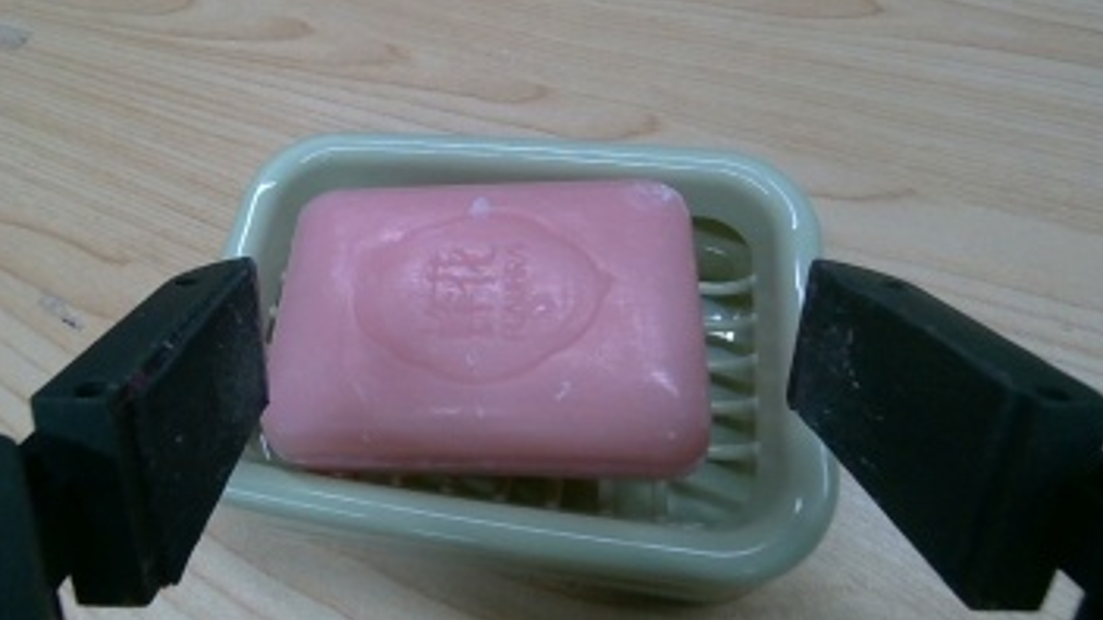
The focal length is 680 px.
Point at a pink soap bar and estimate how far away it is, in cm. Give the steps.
Location: (490, 342)
Endpoints: (277, 328), (700, 328)
Apparent size = 700 - 277 = 423 px
True size ≈ 7.4 cm
Distance from the camera = focal length · true size / apparent size = 680 · 7.4 / 423 = 11.9 cm
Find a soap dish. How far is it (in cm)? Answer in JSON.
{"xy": [690, 537], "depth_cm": 11.0}
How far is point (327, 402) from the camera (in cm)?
11.6
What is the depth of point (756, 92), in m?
0.19
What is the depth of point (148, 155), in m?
0.21
